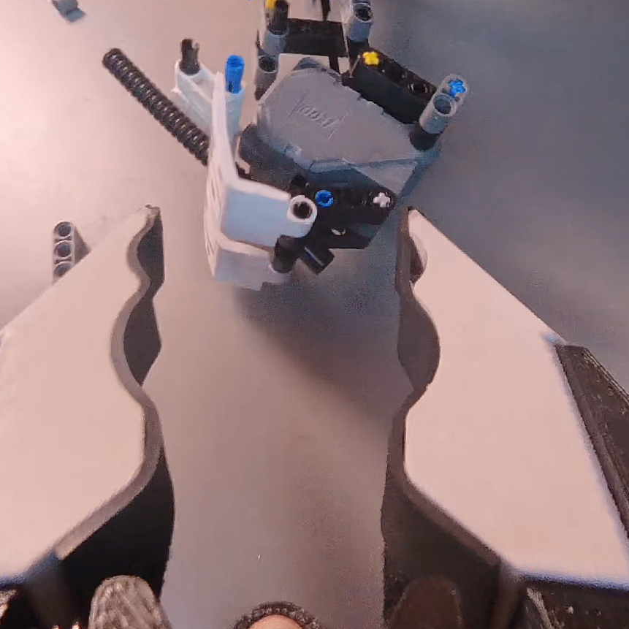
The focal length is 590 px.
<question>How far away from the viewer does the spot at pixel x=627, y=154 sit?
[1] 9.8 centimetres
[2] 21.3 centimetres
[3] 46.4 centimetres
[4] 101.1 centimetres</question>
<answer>[2] 21.3 centimetres</answer>
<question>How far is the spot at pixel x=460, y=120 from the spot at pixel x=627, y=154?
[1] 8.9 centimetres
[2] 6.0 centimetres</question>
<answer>[2] 6.0 centimetres</answer>
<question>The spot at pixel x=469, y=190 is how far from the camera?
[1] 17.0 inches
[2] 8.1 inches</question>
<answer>[2] 8.1 inches</answer>
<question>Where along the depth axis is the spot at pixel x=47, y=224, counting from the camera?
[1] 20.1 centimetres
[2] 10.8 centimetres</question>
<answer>[1] 20.1 centimetres</answer>
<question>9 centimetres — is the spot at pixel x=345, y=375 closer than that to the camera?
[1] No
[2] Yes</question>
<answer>[1] No</answer>
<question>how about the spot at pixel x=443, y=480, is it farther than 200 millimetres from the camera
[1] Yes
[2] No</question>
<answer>[2] No</answer>
